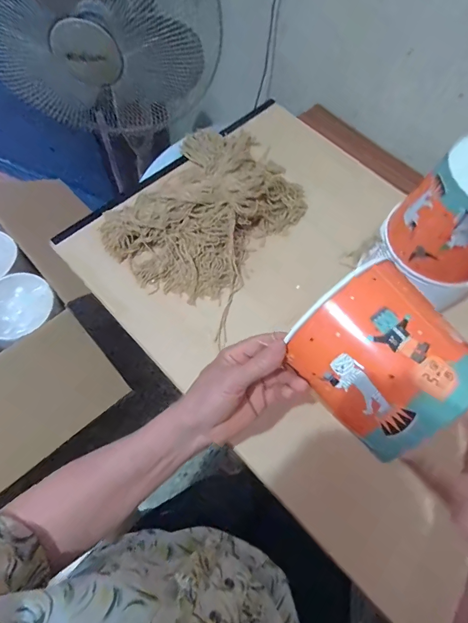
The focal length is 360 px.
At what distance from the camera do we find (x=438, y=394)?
28.0 cm

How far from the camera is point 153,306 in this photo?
616 millimetres

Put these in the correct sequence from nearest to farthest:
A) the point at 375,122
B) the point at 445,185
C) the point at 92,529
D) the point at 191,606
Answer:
the point at 191,606
the point at 92,529
the point at 445,185
the point at 375,122

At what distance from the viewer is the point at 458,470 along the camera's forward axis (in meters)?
0.286

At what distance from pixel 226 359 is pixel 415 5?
0.733 meters

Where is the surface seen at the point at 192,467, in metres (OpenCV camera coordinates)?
(-0.071, 0.269, 0.621)

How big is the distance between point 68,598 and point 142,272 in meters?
0.451

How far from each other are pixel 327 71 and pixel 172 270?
603 millimetres

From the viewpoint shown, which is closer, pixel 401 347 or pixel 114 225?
pixel 401 347

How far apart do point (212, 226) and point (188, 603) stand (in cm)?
51.3

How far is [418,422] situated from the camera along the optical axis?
0.286m

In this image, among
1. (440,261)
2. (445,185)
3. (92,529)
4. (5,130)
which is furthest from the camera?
(5,130)

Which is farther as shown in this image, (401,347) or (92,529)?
(92,529)

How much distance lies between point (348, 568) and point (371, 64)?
90.0 cm

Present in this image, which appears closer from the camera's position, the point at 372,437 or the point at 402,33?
the point at 372,437

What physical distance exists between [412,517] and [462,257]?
34.7 centimetres

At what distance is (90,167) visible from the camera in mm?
1572

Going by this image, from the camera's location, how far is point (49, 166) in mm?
1509

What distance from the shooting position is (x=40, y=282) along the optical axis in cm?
81.9

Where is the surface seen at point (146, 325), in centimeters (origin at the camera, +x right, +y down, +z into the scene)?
(-14.8, 2.4, 60.9)

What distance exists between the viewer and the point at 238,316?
0.609m

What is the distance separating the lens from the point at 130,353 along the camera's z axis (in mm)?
835

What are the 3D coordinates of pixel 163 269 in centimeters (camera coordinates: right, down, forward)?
(-12.1, -7.3, 62.1)
